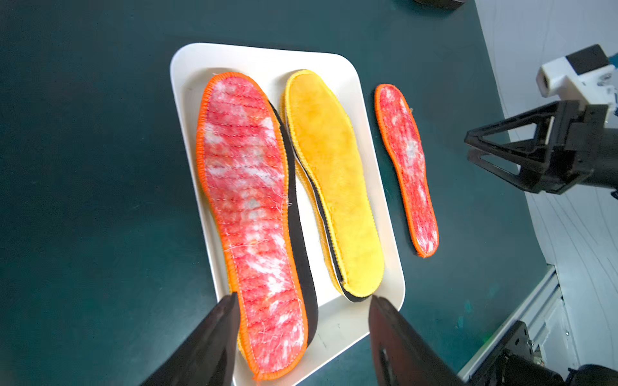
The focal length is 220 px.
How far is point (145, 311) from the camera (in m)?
0.168
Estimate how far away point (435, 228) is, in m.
0.317
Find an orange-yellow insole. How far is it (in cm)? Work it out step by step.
Pixel: (331, 174)
Edge pixels: (301, 70), (367, 297)
Span in the image = sqrt((367 - 301)**2 + (297 - 70)**2) = 236 px
Actual span ~ 23.5 cm
Distance from the camera = focal length * actual span / span in the image = 220 * 23.5 / 236 = 21.9 cm
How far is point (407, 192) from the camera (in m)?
0.300
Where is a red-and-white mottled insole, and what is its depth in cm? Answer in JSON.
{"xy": [247, 187], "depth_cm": 17.7}
